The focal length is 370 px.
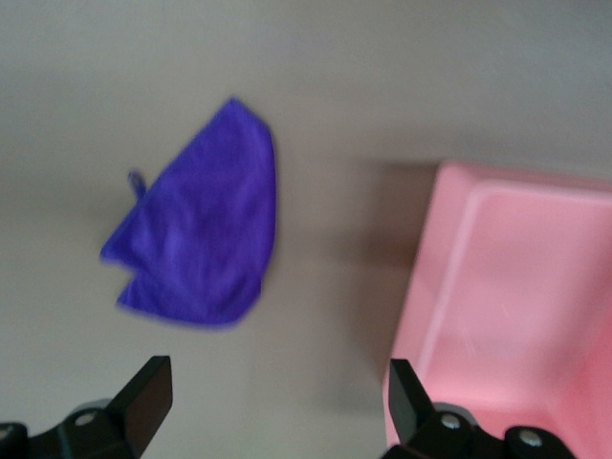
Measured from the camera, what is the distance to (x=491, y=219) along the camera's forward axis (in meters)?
0.358

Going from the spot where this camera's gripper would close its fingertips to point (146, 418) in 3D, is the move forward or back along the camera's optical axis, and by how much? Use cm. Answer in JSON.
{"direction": "back", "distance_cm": 3.7}

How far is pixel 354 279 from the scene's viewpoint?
395mm

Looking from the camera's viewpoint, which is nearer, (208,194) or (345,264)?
(208,194)

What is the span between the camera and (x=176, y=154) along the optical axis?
34.3cm

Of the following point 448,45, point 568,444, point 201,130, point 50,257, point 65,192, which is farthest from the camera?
point 568,444

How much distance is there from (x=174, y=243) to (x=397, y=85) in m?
0.252

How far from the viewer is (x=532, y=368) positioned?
0.436m

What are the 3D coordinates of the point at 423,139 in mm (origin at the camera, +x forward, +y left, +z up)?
(332, -103, 83)

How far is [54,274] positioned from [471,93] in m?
0.456

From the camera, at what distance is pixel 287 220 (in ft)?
1.211

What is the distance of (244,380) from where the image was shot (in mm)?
458

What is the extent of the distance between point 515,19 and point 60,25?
368 mm

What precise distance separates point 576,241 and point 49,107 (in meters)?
0.514

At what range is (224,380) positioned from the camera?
45.8 centimetres

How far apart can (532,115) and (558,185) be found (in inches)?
2.78

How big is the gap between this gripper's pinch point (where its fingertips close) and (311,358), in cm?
29.2

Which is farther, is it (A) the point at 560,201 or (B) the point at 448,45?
(A) the point at 560,201

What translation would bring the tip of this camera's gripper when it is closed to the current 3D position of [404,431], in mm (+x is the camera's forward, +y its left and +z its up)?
(-40, -43, -8)

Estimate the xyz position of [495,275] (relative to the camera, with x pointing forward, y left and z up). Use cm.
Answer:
(38.4, -19.6, -4.7)

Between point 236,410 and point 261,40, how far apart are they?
0.433m

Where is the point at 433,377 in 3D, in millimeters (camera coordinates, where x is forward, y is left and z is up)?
(445, -152, -177)

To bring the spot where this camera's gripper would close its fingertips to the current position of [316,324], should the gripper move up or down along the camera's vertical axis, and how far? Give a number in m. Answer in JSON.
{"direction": "down", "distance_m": 0.047}

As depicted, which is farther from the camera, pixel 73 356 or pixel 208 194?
pixel 73 356

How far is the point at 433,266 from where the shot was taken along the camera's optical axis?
32.0 centimetres

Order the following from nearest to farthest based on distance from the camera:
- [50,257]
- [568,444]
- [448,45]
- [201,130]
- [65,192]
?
[448,45]
[201,130]
[65,192]
[50,257]
[568,444]

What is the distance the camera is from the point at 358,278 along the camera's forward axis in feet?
1.292
